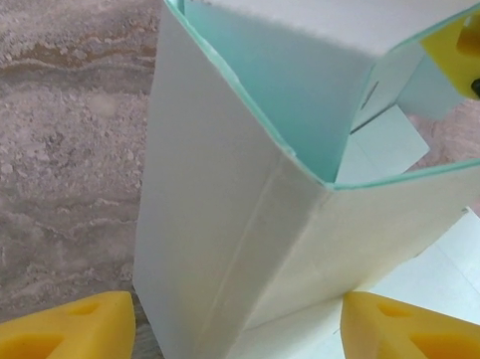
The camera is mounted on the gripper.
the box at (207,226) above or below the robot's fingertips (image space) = above
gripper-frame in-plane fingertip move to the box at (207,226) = left 0.6 cm and up 2.9 cm
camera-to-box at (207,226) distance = 7.5 cm
